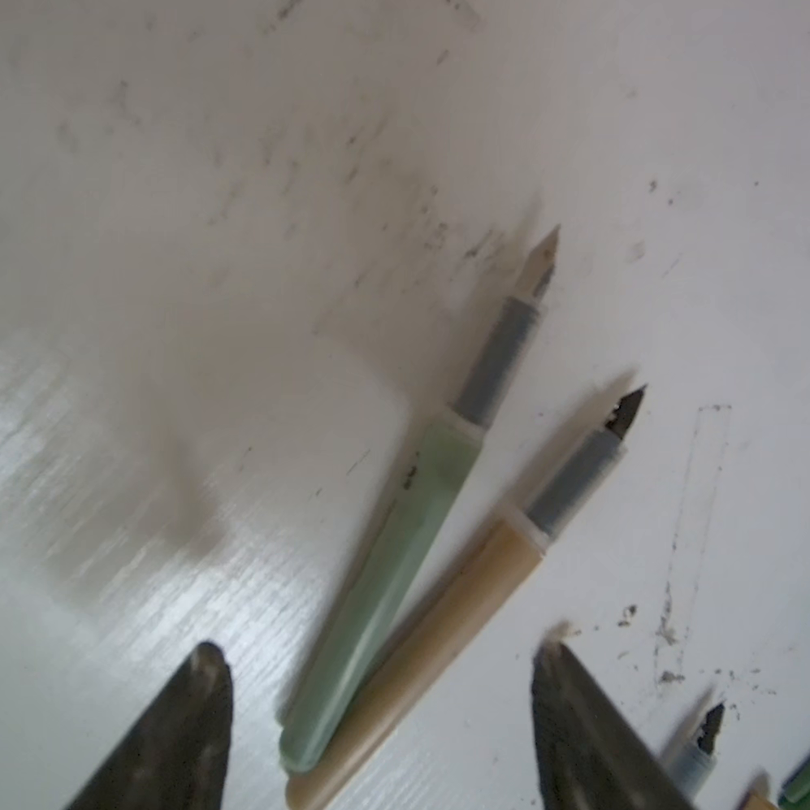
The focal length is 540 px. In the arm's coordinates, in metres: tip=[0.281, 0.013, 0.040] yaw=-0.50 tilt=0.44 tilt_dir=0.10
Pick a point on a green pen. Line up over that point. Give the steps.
Green pen: pixel (452, 439)
Where the gripper would land: (335, 574)
Gap right in the picture ≈ 0.026 m
Gap up in the picture ≈ 0.028 m
Picture right, in the arm's axes = (cos(yaw), sin(yaw)) = (cos(-0.50), sin(-0.50)) = (0.878, -0.479)
Picture up, in the arm's axes = (-sin(yaw), cos(yaw)) = (0.479, 0.878)
Move = gap right × picture right + gap up × picture up = 0.026 × (0.878, -0.479) + 0.028 × (0.479, 0.878) = (0.036, 0.012) m
New position = tip + move = (0.281, 0.013) + (0.036, 0.012) = (0.317, 0.025) m
Distance to move = √(0.036² + 0.012²) = 0.038 m
Lined up already (within 0.02 m)? 0.038 ≥ 0.02, so no
